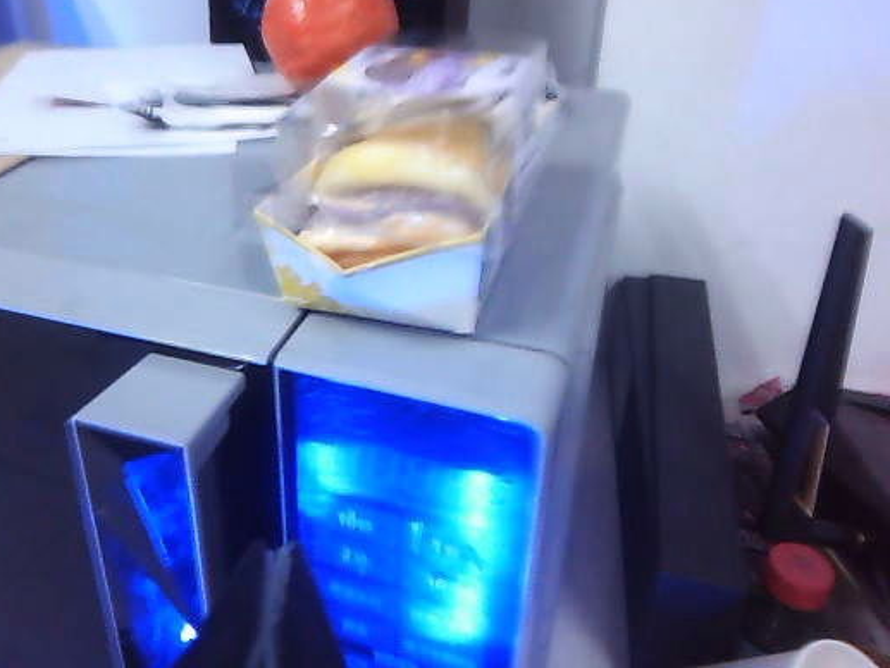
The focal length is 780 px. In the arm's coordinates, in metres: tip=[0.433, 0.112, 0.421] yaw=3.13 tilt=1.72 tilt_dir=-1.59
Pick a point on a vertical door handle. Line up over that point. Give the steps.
Vertical door handle: pixel (159, 505)
Where the gripper would land: below the image
Gap right in the image ≈ -0.046 m
Gap up in the image ≈ 0.094 m
Image right, in the arm's axes = (cos(yaw), sin(yaw)) = (cos(3.13), sin(3.13)) = (-1.000, 0.012)
Image up, in the arm's axes = (-sin(yaw), cos(yaw)) = (-0.012, -1.000)
Move = gap right × image right + gap up × image up = -0.046 × (-1.000, 0.012) + 0.094 × (-0.012, -1.000) = (0.045, -0.095) m
New position = tip + move = (0.433, 0.112) + (0.045, -0.095) = (0.478, 0.017) m
Distance to move = √(0.045² + (-0.095)²) = 0.105 m
Lined up before the move (within 0.02 m)? 0.105 ≥ 0.02, so no
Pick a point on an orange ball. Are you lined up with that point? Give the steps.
Orange ball: pixel (331, 12)
Where the gripper would land: below the image
Gap right in the image ≈ -0.006 m
Gap up in the image ≈ 0.363 m
Image right, in the arm's axes = (cos(yaw), sin(yaw)) = (cos(3.13), sin(3.13)) = (-1.000, 0.012)
Image up, in the arm's axes = (-sin(yaw), cos(yaw)) = (-0.012, -1.000)
Move = gap right × image right + gap up × image up = -0.006 × (-1.000, 0.012) + 0.363 × (-0.012, -1.000) = (0.002, -0.363) m
New position = tip + move = (0.433, 0.112) + (0.002, -0.363) = (0.435, -0.251) m
Distance to move = √(0.002² + (-0.363)²) = 0.363 m
Lined up (within 0.02 m)? 0.363 ≥ 0.02, so no
